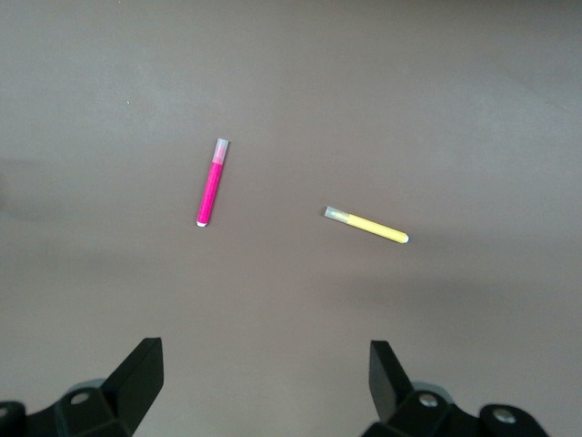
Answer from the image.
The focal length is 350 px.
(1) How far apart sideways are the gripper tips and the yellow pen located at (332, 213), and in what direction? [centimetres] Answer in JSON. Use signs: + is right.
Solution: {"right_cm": 7.3}
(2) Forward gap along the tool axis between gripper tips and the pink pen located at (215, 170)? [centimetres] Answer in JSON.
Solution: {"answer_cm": 36.2}
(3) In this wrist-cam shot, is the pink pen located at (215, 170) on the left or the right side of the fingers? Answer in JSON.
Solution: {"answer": "left"}
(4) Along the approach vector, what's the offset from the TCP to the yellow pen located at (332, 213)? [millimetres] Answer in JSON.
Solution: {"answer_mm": 371}
